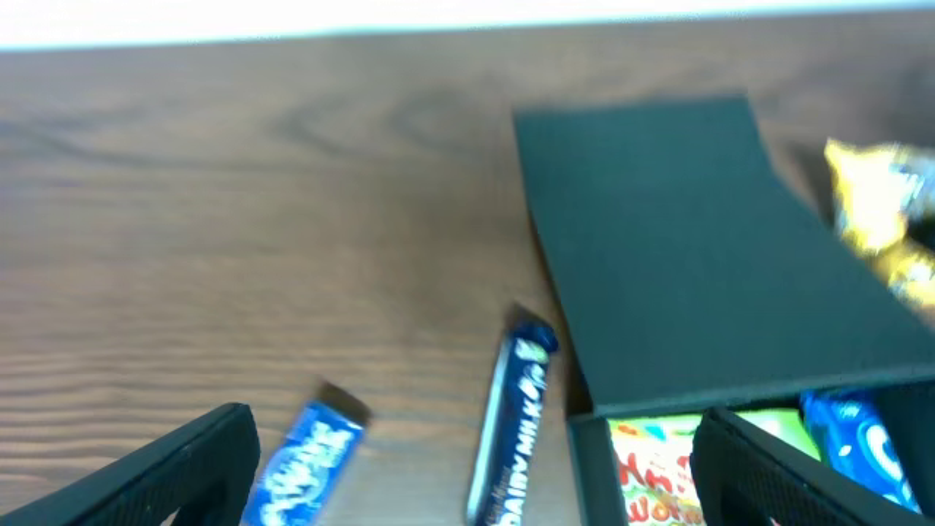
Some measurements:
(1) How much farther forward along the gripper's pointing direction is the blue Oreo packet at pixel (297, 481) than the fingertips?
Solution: about 12.2 centimeters
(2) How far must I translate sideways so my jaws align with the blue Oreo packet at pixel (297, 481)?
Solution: 10.2 centimeters to the left
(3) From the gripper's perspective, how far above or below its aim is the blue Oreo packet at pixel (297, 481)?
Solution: 16.5 centimeters down
